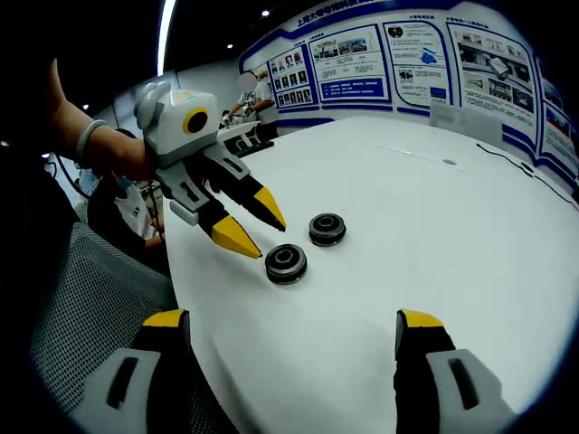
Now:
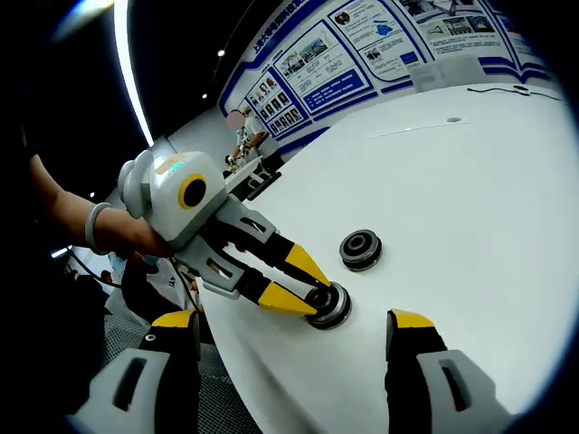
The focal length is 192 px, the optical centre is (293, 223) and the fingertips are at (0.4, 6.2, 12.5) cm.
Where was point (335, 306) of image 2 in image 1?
[292, 265]
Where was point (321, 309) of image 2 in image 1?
[280, 264]
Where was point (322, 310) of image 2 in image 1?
[280, 265]
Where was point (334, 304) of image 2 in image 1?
[292, 263]
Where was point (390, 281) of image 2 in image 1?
[348, 262]
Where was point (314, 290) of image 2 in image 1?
[279, 247]
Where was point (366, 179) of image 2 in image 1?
[351, 177]
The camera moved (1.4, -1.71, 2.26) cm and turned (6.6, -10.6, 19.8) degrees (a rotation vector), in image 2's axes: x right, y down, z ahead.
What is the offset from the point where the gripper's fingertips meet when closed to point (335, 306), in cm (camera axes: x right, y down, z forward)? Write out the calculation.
Same point in image 1: (292, 265)
Lens distortion: too large to triangulate
Depth ≈ 14.4 cm
Right of the camera ≈ 3.4 cm
Down from the camera ≈ 6.8 cm
Offset = (right, down, depth) - fingertips = (3.4, 6.8, 14.4) - (0.4, 6.2, 12.5) = (3.0, 0.6, 1.9) cm
Is that point where the fingertips would close? no
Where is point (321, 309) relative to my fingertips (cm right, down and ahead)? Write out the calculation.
Same point in image 1: (280, 264)
Lens distortion: too large to triangulate
Depth ≈ 14.7 cm
Right of the camera ≈ 2.4 cm
Down from the camera ≈ 7.2 cm
Offset = (right, down, depth) - fingertips = (2.4, 7.2, 14.7) - (0.4, 6.2, 12.5) = (2.0, 1.0, 2.2) cm
Is that point where the fingertips would close? no
